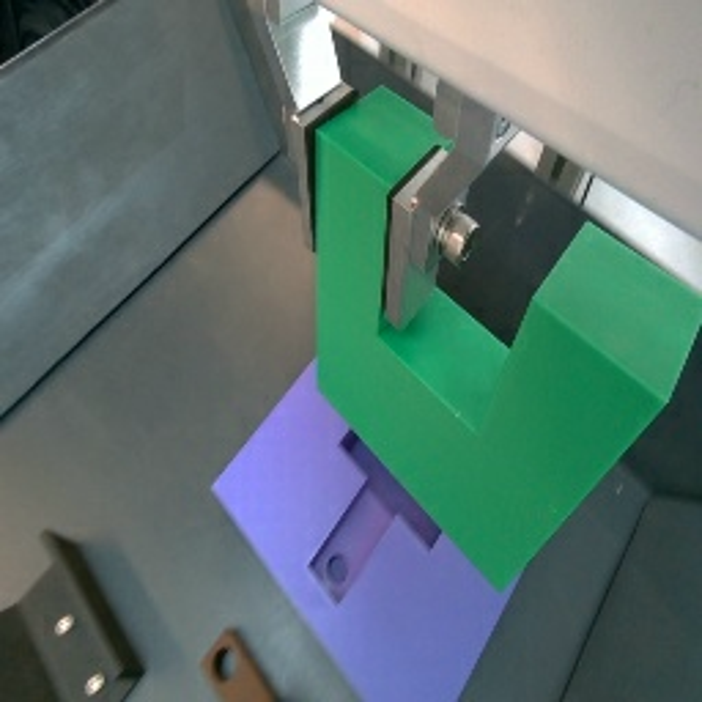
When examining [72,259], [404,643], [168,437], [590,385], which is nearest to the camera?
[590,385]

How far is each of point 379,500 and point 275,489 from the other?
95 millimetres

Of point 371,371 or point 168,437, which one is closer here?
point 371,371

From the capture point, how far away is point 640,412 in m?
0.09

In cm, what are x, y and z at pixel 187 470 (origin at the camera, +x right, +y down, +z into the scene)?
(-15.9, 9.2, 43.6)

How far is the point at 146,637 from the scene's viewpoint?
381 mm

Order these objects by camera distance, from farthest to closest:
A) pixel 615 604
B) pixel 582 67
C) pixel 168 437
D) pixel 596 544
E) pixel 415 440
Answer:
pixel 168 437 → pixel 596 544 → pixel 615 604 → pixel 415 440 → pixel 582 67

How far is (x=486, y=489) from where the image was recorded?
14.0cm

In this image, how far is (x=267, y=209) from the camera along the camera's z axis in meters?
0.56

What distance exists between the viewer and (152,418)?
458 millimetres

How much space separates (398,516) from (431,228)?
0.28 m

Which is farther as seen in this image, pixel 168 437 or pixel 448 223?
pixel 168 437

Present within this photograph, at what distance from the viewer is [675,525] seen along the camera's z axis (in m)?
0.38

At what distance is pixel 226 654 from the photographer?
0.36 metres

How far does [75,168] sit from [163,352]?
18.3cm

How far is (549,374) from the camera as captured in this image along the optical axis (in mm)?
102

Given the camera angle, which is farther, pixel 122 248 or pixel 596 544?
pixel 122 248

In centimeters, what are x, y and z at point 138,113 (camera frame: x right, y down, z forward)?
(-24.4, -21.2, 50.6)

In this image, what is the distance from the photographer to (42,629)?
37.9 cm

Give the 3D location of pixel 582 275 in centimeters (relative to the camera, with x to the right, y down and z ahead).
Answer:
(5.7, -1.3, 10.1)

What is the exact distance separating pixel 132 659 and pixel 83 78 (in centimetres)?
45.9

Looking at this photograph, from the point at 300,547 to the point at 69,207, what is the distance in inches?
15.15

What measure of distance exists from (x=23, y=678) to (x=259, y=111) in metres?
0.52
